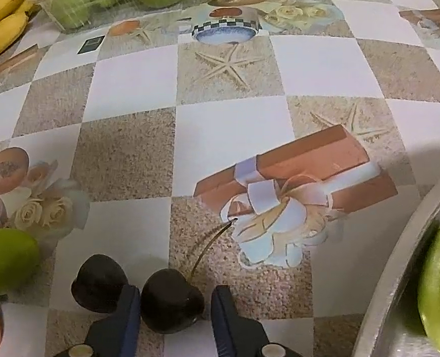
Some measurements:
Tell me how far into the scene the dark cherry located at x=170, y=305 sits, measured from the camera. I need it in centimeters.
About 11.3 cm from the camera.
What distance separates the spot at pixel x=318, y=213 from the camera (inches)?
5.6 in from the camera.
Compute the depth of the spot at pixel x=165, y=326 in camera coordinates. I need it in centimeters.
11.4 cm.
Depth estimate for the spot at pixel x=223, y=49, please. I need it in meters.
0.204 m, roughly.
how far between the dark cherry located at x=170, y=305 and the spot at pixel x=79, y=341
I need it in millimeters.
Around 58 mm, point to point.
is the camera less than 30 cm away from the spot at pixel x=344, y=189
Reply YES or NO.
YES
